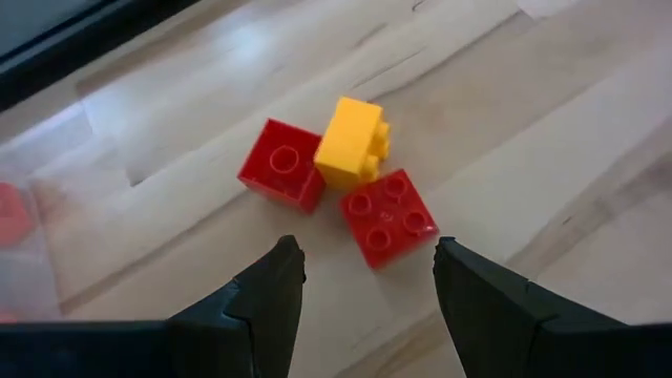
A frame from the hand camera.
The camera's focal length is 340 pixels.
Query: Should a gripper that must stay clear of the small red cube at (17,226) avoid moving right from the small yellow block at (353,148), as seen by the camera?
Result: No.
Query: If I drag the small red cube at (17,226) straight toward the small yellow block at (353,148), which way does it move in the image, right or left?
Result: Right.
